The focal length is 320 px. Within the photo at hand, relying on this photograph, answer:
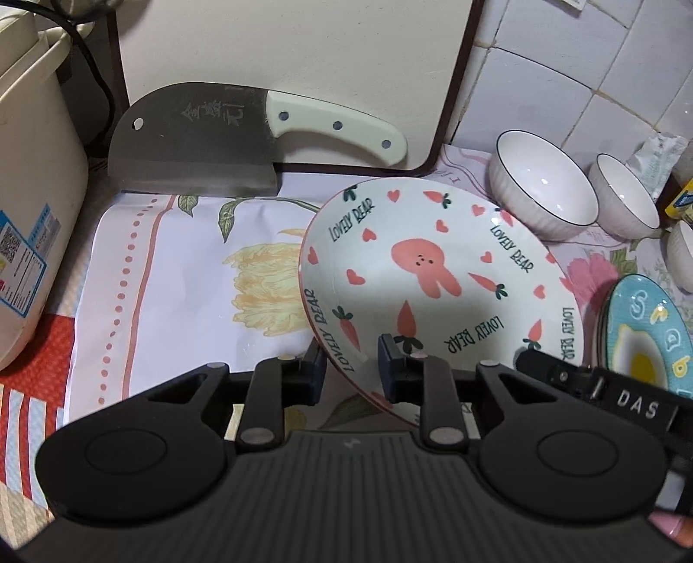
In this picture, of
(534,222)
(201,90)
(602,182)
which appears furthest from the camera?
(602,182)

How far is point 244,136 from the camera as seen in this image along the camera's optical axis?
214 mm

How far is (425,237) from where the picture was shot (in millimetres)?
218

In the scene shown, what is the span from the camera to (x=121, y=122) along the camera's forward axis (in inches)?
7.37

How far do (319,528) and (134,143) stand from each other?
0.268 m

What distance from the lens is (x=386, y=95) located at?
0.217 m

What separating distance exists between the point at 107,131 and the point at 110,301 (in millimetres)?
190

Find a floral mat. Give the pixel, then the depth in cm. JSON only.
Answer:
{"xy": [182, 282], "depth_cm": 19.9}

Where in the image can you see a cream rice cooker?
(30,208)

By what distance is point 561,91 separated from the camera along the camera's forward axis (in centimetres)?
25.1

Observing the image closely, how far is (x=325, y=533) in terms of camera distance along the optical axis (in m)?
0.037

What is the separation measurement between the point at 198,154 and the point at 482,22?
26.1 cm

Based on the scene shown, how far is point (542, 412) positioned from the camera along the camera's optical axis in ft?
0.200

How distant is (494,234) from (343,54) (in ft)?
0.554

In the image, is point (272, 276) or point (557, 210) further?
point (557, 210)

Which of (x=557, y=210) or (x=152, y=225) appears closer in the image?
(x=152, y=225)

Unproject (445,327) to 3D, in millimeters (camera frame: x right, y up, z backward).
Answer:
(56, -35, -183)

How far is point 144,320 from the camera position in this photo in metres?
0.182

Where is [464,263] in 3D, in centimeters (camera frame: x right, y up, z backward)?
(8.1, 0.3, -21.8)

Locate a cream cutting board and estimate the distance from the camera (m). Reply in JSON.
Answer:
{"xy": [294, 52], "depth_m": 0.186}

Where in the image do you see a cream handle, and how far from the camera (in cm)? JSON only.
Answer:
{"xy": [310, 114], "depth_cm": 21.0}
